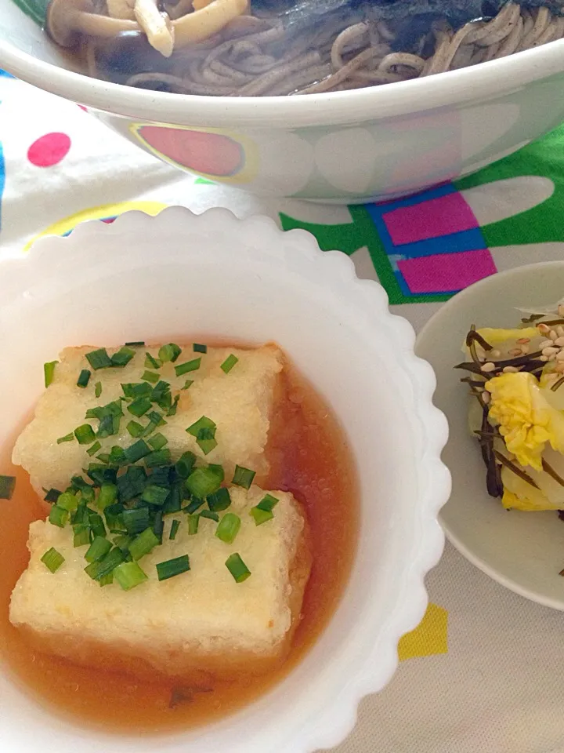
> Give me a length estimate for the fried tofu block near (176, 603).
62 millimetres
